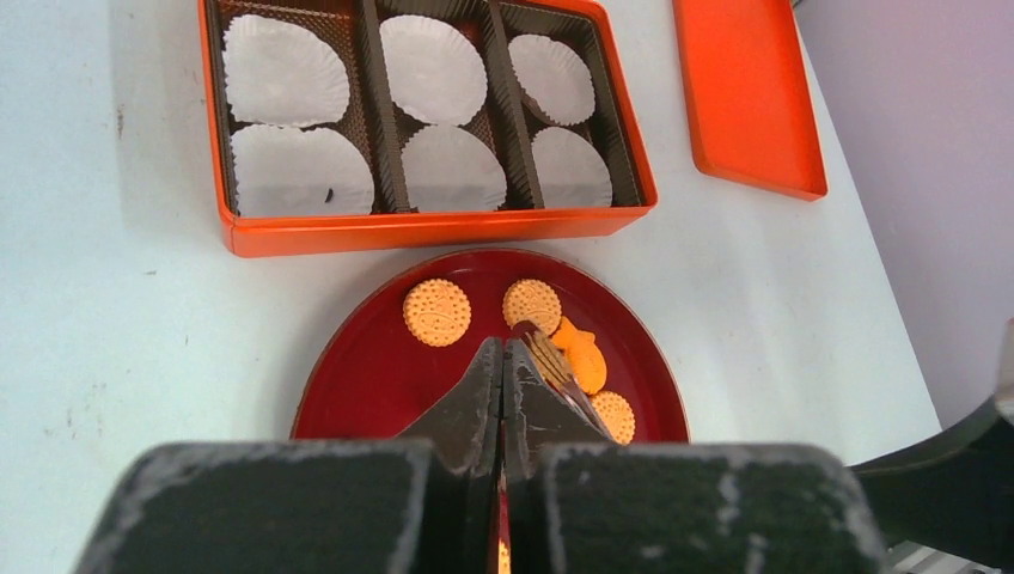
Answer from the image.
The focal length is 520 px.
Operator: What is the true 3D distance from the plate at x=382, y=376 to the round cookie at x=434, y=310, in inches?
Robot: 2.3 inches
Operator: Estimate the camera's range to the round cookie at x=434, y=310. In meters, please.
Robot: The camera is 0.362 meters from the round cookie at x=434, y=310.
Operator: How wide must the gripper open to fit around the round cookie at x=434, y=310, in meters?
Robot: Best guess: 0.047 meters.
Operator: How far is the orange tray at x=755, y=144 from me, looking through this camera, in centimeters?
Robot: Roughly 59.4 centimeters from the viewpoint.
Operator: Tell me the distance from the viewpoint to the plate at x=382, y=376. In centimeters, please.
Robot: 34.3 centimeters, roughly.
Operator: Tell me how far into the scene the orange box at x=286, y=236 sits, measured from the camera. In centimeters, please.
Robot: Looks like 30.4 centimeters.
